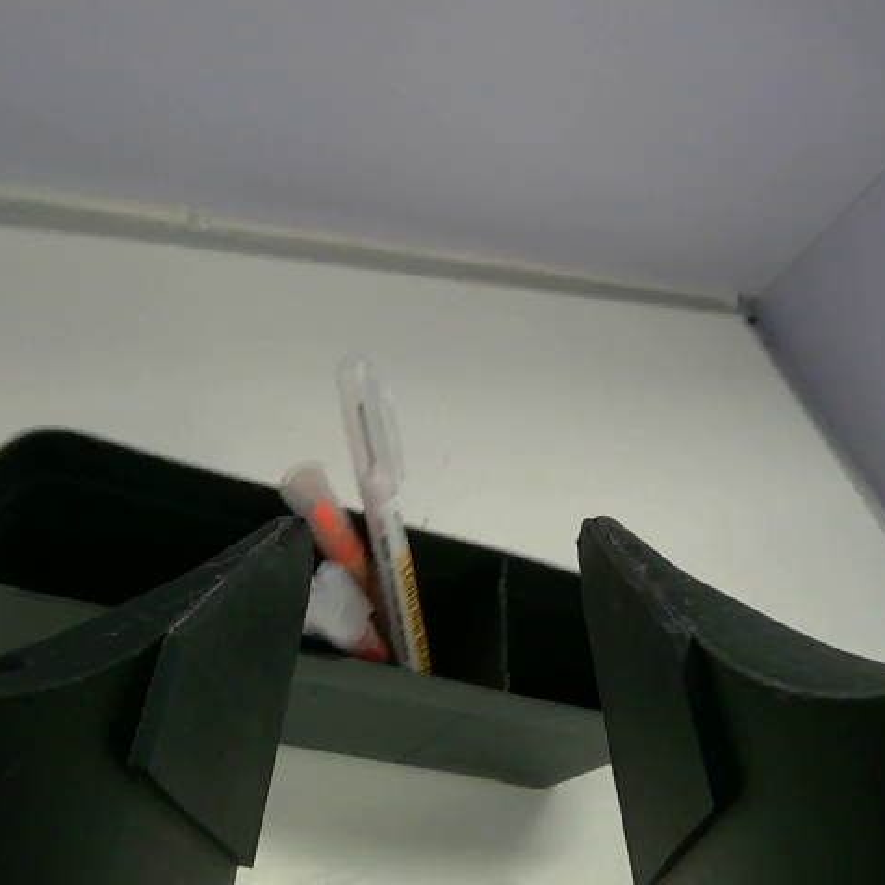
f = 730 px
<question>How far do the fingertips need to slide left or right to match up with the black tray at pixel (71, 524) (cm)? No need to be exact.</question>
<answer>12 cm to the left</answer>
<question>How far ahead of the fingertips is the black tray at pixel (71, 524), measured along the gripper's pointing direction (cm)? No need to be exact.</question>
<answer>4 cm</answer>
